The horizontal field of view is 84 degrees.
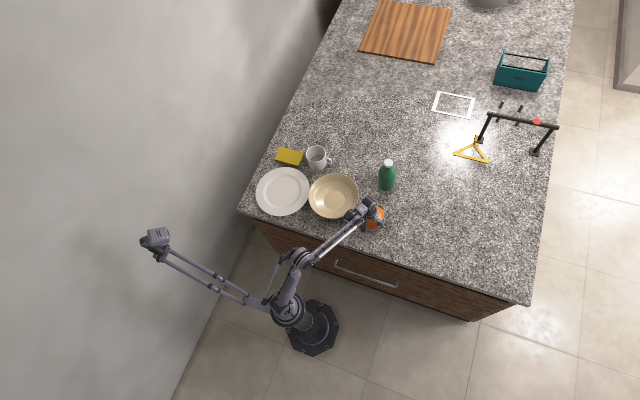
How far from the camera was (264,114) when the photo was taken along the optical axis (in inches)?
99.61

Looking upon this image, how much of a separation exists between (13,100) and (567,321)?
303.5 cm

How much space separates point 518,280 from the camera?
160.1 centimetres

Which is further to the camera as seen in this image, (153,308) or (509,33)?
(509,33)

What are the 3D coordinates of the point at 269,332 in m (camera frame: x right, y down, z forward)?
(-0.359, 0.942, 2.518)

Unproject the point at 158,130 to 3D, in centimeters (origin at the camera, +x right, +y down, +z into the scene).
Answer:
(-73.5, -31.6, 161.2)

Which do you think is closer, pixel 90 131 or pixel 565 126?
pixel 90 131

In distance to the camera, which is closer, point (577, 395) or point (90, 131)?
point (90, 131)

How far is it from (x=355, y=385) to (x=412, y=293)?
0.730 meters

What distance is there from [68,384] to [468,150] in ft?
7.234

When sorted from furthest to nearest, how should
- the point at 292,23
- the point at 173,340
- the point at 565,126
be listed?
the point at 565,126 > the point at 292,23 > the point at 173,340

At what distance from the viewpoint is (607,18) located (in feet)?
11.066

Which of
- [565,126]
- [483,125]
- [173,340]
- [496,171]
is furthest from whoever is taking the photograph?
[565,126]

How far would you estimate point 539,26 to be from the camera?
7.300 feet

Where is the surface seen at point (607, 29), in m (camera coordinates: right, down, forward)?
(2.693, -1.597, 3.317)

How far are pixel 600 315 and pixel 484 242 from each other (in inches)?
52.79

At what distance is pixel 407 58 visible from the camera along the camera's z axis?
2.218 m

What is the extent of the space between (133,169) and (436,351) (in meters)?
2.104

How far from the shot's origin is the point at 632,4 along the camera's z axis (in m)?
3.211

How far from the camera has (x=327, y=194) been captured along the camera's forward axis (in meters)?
1.892

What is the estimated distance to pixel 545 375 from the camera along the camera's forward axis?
2.212m

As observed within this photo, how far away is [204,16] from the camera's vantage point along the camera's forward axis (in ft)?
5.525

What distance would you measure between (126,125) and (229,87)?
29.09 inches
